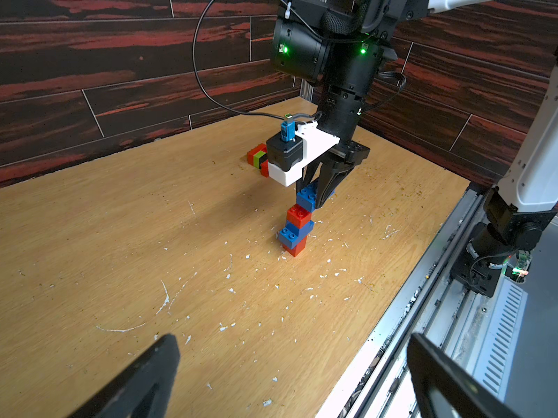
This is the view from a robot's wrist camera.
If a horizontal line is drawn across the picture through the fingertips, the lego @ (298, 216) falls above it.
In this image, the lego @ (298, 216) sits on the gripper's right.
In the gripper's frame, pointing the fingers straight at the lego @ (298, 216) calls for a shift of 1.9 cm to the right and 9.1 cm down.
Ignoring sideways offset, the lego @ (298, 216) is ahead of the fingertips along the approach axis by 27.1 cm.
